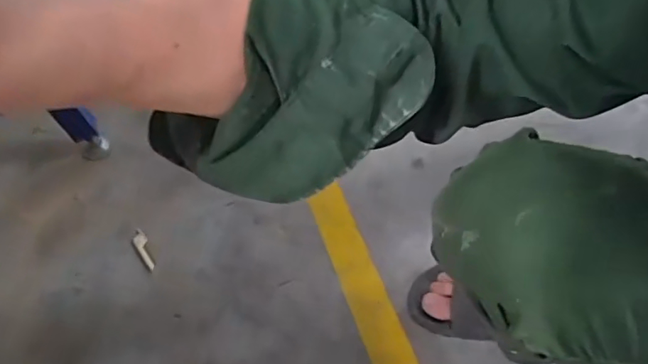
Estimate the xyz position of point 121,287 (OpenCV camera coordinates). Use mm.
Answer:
(-305, 159, 789)

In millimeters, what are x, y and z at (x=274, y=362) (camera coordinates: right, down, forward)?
(-66, 242, 702)

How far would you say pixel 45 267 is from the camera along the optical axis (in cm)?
81.5

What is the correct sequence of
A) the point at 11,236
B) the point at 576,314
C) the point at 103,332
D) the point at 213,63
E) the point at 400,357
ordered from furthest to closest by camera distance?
the point at 11,236
the point at 103,332
the point at 400,357
the point at 576,314
the point at 213,63

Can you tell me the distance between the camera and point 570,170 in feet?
1.001

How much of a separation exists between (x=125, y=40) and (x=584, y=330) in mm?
297

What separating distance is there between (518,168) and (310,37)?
0.484 ft

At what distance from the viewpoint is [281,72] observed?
24.9 cm

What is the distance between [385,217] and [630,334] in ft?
1.510

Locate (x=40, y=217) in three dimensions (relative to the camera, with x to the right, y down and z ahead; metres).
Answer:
(-0.464, 0.057, 0.855)

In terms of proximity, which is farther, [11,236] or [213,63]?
[11,236]

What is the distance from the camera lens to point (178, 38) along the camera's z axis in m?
0.222

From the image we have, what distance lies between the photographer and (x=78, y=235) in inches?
32.86

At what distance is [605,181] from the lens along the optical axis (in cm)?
30.3

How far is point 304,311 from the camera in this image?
0.733 metres

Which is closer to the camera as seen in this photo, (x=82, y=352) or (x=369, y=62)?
(x=369, y=62)

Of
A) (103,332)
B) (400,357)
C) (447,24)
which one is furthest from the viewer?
(103,332)

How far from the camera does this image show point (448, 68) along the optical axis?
28.7 centimetres

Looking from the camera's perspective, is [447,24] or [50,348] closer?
[447,24]

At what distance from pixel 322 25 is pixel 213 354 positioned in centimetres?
57.8

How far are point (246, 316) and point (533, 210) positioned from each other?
52.5 centimetres

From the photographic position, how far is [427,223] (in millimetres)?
772

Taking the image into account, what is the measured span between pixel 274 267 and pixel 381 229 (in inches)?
6.61
